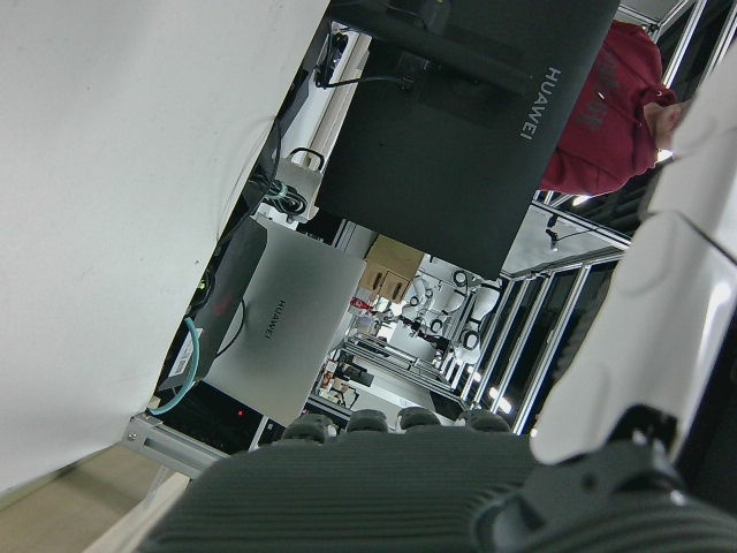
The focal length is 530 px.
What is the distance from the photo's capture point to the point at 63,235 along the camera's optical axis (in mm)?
346

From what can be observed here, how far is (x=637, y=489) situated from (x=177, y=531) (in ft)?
0.224

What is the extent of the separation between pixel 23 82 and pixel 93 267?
0.161 meters

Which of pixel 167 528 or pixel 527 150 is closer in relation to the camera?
pixel 167 528

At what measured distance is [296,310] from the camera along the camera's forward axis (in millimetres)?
925

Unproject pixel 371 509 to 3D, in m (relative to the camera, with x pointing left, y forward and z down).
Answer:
(0.000, 0.085, 0.037)

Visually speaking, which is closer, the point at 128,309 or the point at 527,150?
the point at 128,309

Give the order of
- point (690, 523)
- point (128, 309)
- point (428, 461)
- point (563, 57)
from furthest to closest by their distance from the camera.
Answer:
point (563, 57), point (128, 309), point (428, 461), point (690, 523)

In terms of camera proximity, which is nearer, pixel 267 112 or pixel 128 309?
pixel 128 309

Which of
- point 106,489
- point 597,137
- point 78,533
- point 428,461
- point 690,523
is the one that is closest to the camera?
point 690,523

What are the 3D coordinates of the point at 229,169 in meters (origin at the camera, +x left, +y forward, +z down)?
(0.146, 0.554, -0.114)

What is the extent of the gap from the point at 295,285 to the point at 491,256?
33.8cm

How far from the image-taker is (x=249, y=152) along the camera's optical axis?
0.585m

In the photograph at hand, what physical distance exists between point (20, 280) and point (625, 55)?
5.348 feet

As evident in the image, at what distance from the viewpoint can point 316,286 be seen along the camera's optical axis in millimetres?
920

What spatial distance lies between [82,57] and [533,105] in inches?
25.48

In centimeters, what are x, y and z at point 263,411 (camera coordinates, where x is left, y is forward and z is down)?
(18.4, 91.7, 22.7)

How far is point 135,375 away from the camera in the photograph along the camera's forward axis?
0.544 metres

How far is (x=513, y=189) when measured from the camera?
804 mm

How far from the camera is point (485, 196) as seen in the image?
810 millimetres

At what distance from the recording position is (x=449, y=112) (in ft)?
2.639

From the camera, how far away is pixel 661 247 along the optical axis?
85mm

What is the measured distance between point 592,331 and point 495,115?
761 millimetres
